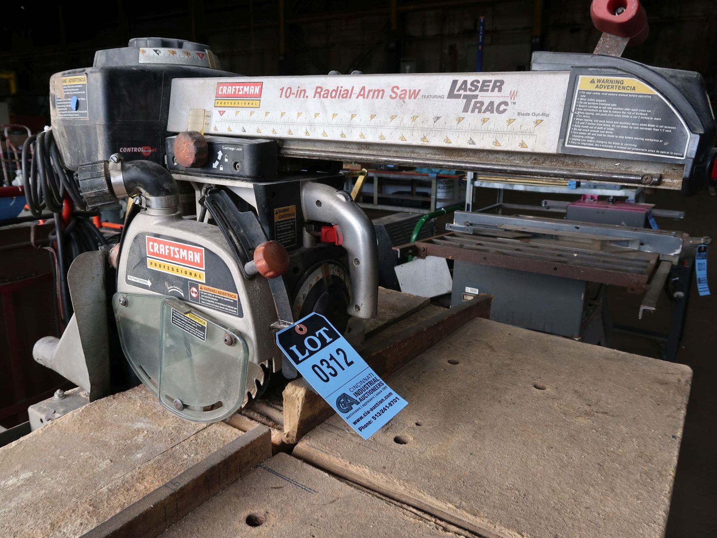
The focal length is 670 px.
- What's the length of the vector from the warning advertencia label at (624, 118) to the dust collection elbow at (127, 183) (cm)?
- 67.5 centimetres
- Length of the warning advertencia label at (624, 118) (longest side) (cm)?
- 13.9 centimetres
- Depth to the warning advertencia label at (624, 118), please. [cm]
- 77.2 centimetres
